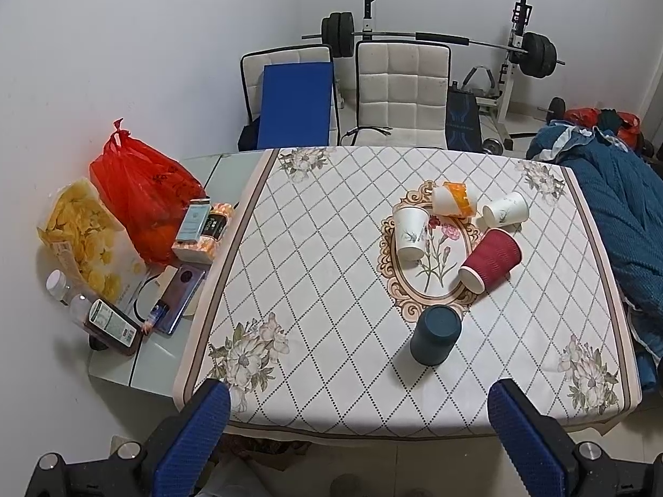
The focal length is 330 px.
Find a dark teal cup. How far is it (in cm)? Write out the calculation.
Location: (436, 335)
Endpoints: (415, 326), (454, 345)
Apparent size = sqrt((454 - 415)^2 + (345 - 326)^2) = 43 px
Actual size ≈ 6.3 cm
Distance = focal length * actual size / apparent size = 330 * 6.3 / 43 = 48.3 cm
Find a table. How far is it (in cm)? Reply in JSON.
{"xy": [300, 265], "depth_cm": 63.4}
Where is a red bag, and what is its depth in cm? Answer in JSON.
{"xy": [139, 189], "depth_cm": 55.7}
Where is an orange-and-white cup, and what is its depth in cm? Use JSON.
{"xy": [454, 198], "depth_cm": 62.8}
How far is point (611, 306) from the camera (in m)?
0.55
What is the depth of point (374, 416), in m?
0.48
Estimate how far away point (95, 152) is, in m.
0.51
